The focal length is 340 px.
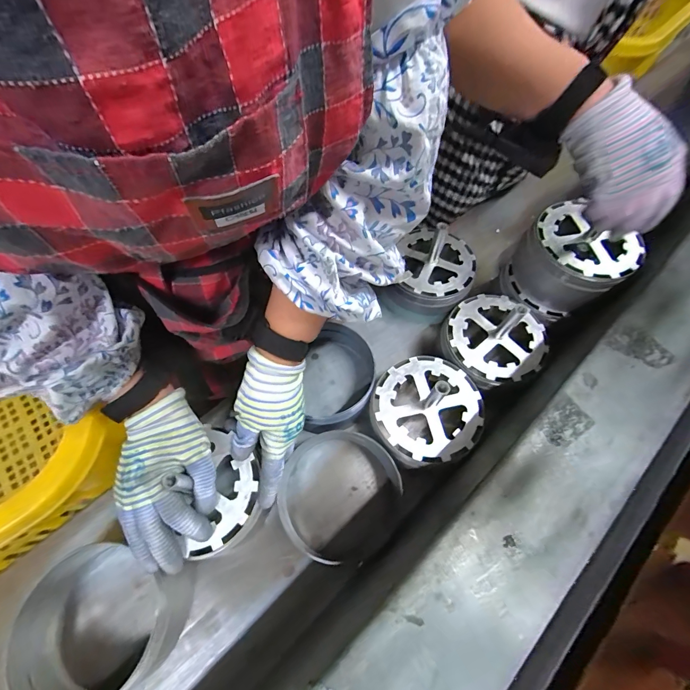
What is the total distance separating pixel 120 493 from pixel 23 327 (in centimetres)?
17.4

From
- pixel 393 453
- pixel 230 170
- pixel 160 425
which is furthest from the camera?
pixel 393 453

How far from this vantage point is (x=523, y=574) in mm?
238

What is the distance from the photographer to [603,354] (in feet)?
1.042

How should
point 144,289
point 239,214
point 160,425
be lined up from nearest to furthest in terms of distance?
point 239,214, point 144,289, point 160,425

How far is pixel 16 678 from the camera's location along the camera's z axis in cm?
30.0

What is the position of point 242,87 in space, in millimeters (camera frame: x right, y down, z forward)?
(-38, -96, 128)

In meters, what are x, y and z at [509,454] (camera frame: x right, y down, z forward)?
(0.132, 0.088, 0.276)

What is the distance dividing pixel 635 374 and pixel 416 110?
0.294 meters

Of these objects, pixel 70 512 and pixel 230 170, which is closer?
pixel 230 170

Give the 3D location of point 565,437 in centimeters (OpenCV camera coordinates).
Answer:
(18.2, 7.7, 28.4)

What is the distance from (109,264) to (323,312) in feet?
0.487

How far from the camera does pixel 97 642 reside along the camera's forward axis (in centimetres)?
36.8

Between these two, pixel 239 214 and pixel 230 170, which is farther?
pixel 239 214

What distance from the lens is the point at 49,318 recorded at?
24.4 cm

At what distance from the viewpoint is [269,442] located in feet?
1.116

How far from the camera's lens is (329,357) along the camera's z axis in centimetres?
51.4

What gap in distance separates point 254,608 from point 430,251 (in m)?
0.496

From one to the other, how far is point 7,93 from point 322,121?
11.8 cm

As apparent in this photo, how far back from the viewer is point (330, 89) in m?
0.158

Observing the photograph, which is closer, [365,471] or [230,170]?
[230,170]

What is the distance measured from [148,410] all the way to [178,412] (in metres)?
0.026

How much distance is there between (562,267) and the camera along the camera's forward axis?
41.7 centimetres
